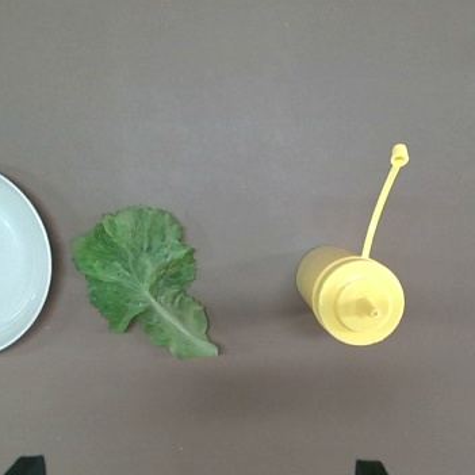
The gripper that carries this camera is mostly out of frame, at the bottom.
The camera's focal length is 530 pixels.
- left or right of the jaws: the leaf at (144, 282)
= left
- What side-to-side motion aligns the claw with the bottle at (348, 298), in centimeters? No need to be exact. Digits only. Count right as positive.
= +9
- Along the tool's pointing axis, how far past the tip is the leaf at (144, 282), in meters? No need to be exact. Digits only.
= 0.36
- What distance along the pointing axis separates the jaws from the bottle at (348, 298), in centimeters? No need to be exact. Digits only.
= 20
